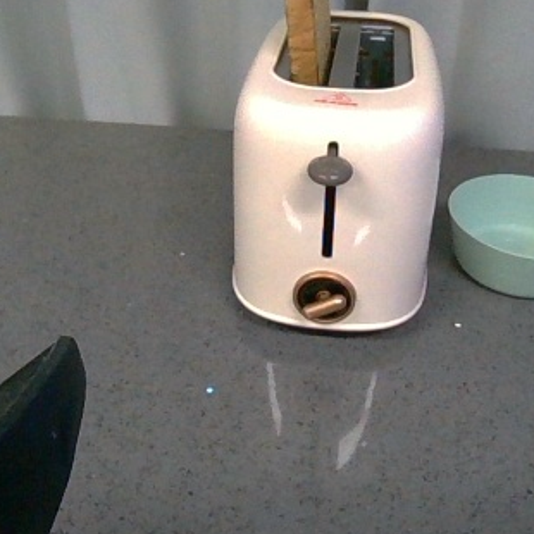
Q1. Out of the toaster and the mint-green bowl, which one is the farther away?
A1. The mint-green bowl

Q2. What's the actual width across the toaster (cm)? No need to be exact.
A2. Approx. 12 cm

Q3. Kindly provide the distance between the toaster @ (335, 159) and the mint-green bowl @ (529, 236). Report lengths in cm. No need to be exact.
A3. Approx. 27 cm

